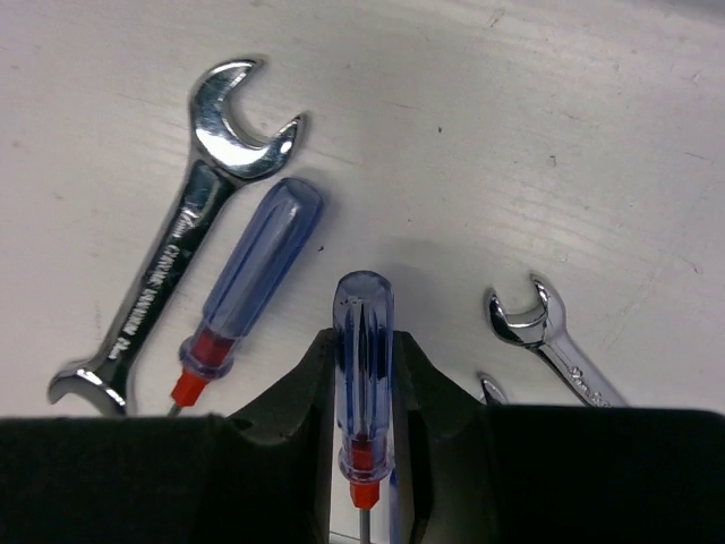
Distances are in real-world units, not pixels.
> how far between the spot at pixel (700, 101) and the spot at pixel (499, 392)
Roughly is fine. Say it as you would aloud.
Four inches.
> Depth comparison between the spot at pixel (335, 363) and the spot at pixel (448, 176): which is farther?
The spot at pixel (448, 176).
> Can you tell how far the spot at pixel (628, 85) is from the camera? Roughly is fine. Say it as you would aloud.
Five inches.
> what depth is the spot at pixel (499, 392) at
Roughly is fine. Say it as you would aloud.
Seven inches.
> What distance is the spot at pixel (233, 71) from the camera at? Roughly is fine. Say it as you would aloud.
Five inches.
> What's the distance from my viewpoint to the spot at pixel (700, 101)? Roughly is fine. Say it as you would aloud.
Five inches.
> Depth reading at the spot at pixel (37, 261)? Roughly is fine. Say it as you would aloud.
Seven inches.
